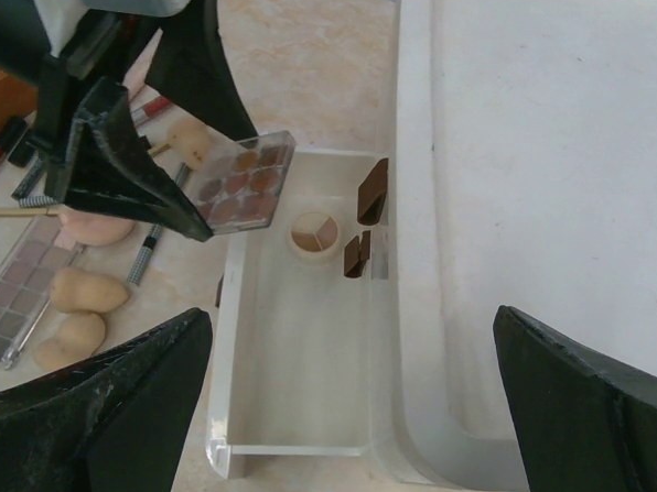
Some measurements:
Q: To back off from the eyeshadow palette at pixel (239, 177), should the gripper head left or right in the camera's view?
A: right
Q: Would the claim 'the brown clip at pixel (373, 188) sits to the left of the eyeshadow palette from the camera's view' be accurate?
A: no
